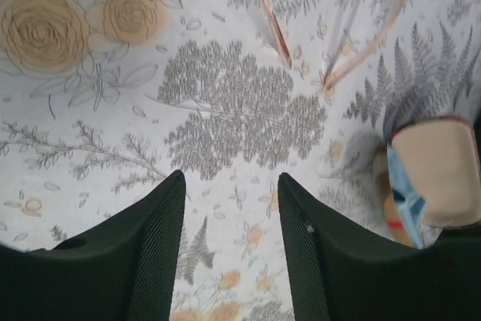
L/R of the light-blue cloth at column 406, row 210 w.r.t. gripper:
right
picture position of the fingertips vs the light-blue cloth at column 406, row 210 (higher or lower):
higher
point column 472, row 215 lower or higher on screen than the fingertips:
lower
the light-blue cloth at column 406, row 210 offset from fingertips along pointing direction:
4 cm
